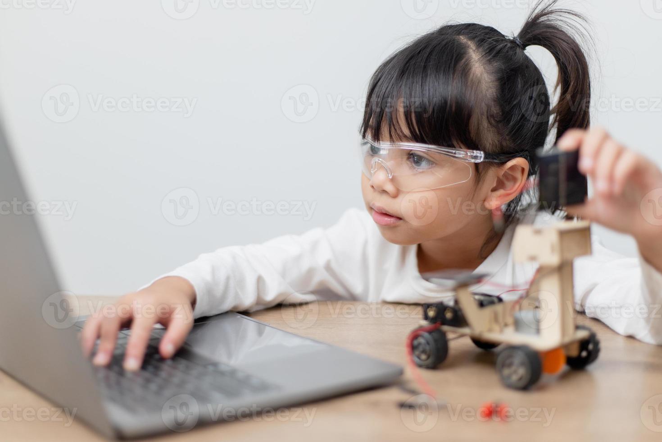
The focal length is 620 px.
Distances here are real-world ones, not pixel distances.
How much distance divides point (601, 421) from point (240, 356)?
385mm

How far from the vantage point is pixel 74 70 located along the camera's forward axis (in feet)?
6.70

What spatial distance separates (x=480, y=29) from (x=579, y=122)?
0.88 ft

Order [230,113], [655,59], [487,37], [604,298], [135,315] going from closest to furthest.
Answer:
[135,315]
[604,298]
[487,37]
[655,59]
[230,113]

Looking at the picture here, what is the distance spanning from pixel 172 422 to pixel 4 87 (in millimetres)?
1948

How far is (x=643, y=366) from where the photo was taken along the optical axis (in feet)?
2.43

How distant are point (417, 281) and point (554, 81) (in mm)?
611

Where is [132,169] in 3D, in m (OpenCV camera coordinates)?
(-0.66, -0.17, 2.06)

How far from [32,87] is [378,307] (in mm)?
1605

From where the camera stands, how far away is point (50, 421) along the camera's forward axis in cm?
56

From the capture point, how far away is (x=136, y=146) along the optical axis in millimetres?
2047

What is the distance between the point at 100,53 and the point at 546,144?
147 centimetres

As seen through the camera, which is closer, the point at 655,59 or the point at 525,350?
the point at 525,350

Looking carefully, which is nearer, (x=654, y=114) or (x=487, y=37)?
(x=487, y=37)

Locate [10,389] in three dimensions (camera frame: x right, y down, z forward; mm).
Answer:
(-339, 177, 650)

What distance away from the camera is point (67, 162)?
82.5 inches

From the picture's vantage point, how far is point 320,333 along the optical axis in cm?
89

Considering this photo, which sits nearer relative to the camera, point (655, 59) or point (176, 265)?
point (655, 59)

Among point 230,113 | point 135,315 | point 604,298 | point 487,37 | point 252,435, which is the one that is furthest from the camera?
point 230,113

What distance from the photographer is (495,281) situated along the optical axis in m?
1.20

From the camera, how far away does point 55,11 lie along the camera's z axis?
79.7 inches

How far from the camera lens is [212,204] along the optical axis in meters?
2.03

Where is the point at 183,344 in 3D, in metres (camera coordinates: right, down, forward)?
(-0.18, 0.15, 0.77)
